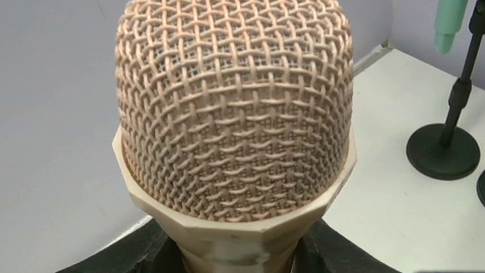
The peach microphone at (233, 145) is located 8.5 cm from the end effector's fingertips.
